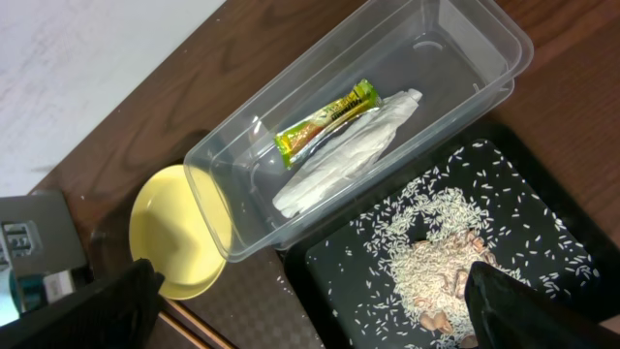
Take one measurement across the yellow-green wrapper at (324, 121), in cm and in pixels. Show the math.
Physical size ≈ 13.1 cm
Opposite edges: (281, 152), (373, 87)
Size in pixels = √((373 − 281)² + (152 − 87)²) = 113 px
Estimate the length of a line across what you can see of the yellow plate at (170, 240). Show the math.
Physical size ≈ 18.1 cm
Opposite edges: (145, 184), (195, 296)
Size in pixels = √((195 − 145)² + (296 − 184)²) = 123 px
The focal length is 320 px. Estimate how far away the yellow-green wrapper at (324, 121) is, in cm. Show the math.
Depth = focal length × physical size / size in pixels = 320 × 13.1 / 113 = 37.1 cm
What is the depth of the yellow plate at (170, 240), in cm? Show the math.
Depth = focal length × physical size / size in pixels = 320 × 18.1 / 123 = 47.1 cm
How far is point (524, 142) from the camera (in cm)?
30.9
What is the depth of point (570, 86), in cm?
29.9
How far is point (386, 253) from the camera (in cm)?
34.6
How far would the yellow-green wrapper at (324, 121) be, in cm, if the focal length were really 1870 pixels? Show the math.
Depth = focal length × physical size / size in pixels = 1870 × 13.1 / 113 = 216.8 cm
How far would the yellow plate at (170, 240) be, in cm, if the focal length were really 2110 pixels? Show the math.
Depth = focal length × physical size / size in pixels = 2110 × 18.1 / 123 = 310.5 cm
